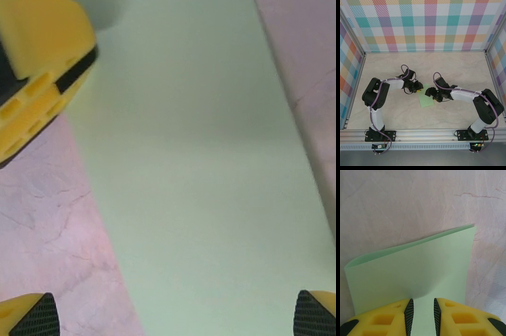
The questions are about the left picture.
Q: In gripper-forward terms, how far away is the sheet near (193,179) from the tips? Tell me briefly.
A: Along the tool axis, the sheet near (193,179) sits beyond the tool tip by 2 inches.
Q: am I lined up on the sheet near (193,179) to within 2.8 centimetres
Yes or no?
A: Yes
